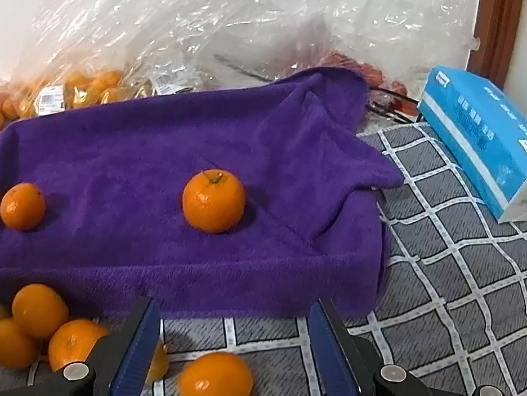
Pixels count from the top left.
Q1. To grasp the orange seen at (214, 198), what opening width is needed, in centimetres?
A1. 4.1 centimetres wide.

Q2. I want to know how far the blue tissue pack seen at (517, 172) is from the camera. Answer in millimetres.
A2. 189 millimetres, roughly.

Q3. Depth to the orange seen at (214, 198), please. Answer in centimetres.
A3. 21.9 centimetres or so.

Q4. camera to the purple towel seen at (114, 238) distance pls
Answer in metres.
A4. It's 0.242 metres away.

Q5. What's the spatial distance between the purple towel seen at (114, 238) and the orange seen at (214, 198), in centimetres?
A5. That's roughly 8.3 centimetres.

